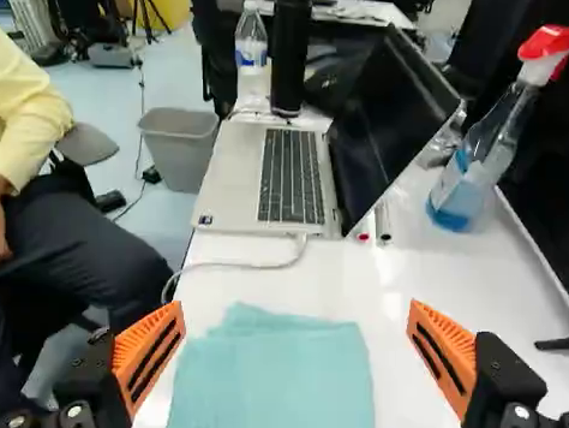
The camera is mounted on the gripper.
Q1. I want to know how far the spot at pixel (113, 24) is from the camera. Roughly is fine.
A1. 271 centimeters

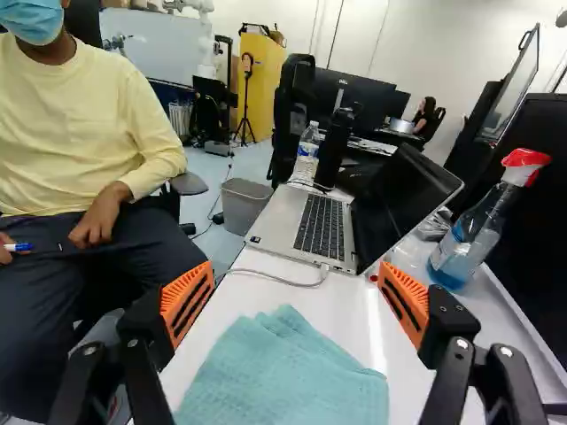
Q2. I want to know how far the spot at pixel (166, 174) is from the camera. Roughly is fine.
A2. 68 centimeters

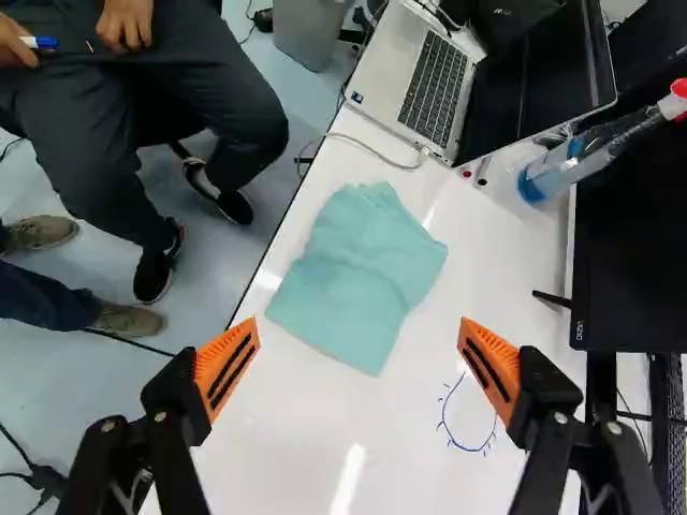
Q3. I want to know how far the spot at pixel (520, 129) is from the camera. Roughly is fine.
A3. 39 centimeters

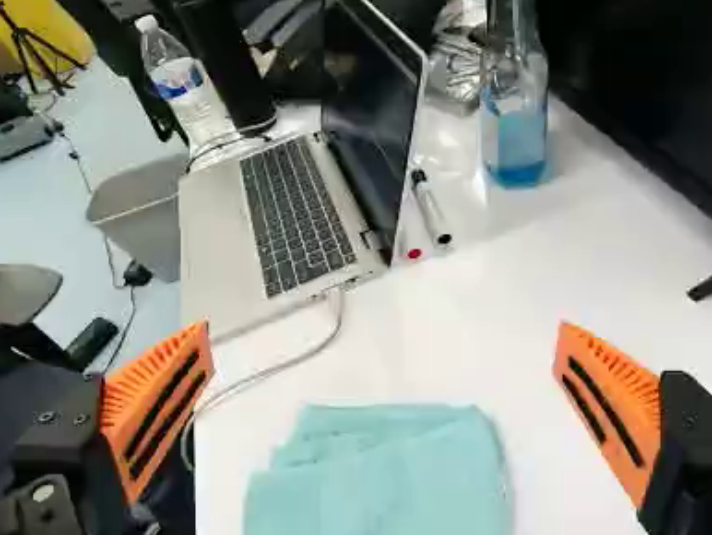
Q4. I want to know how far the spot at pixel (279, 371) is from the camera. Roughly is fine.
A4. 43 centimeters

